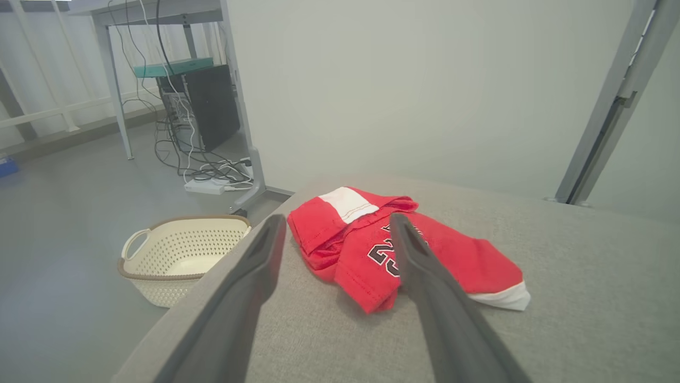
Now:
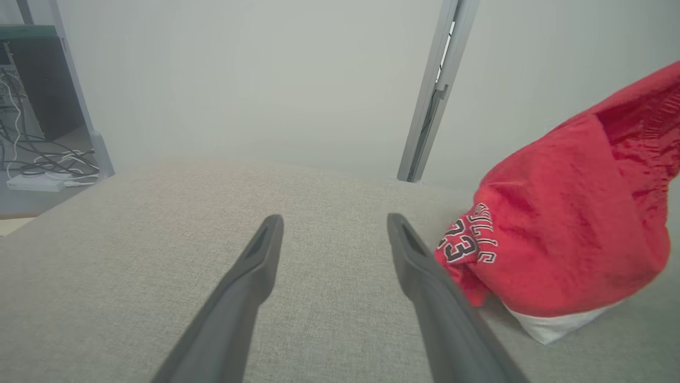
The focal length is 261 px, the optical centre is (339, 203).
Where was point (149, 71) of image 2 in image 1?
[304, 95]
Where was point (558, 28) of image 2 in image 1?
out of view
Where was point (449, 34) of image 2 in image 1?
[642, 34]
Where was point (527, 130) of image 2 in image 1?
out of view
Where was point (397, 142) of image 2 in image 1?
[560, 157]
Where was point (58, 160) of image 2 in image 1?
[218, 168]
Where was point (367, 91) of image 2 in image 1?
[528, 102]
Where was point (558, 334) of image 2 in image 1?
out of view
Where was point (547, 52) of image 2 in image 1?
out of view
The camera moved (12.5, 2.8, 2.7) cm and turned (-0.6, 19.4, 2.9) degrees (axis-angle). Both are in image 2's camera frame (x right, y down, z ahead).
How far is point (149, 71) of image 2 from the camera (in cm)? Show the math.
In image 1: (304, 95)
Lens distortion: too large to triangulate
Depth ≈ 64.6 cm
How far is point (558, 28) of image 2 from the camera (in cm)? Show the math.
In image 1: out of view, so can't triangulate
Depth ≈ 51.6 cm
